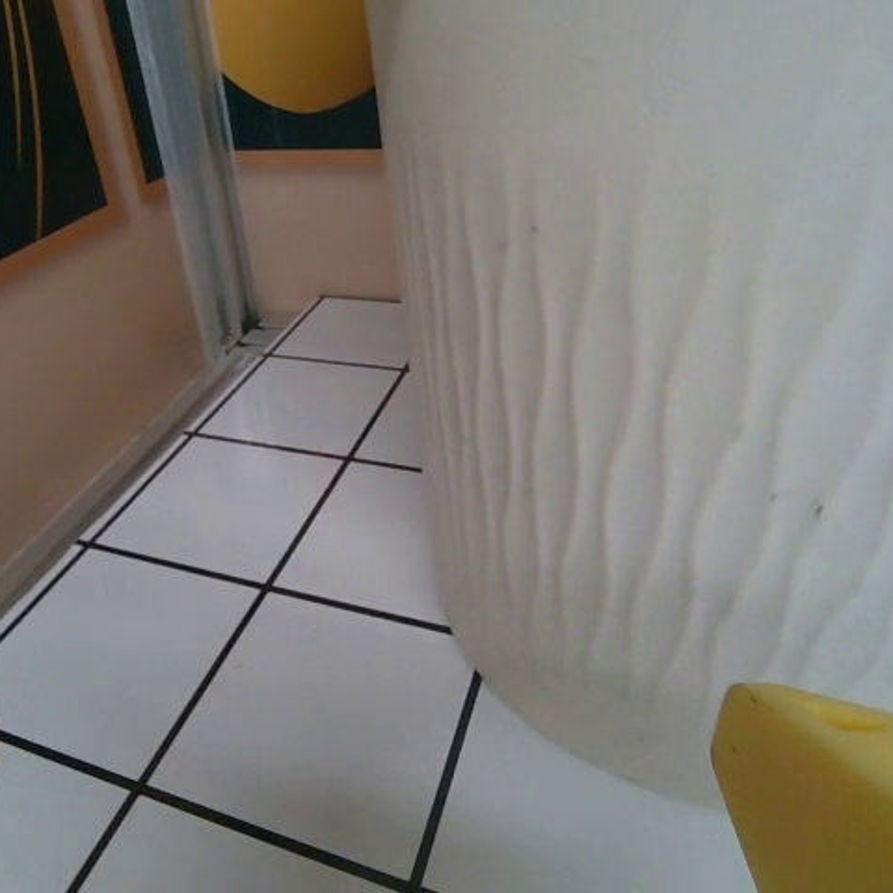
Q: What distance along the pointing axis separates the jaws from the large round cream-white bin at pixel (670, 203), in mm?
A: Projected onto the approach axis, the distance from the fingertips to the large round cream-white bin at pixel (670, 203) comes to 71 mm.
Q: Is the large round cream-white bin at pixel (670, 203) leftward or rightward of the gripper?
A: Relative to the gripper, the large round cream-white bin at pixel (670, 203) is on the right.
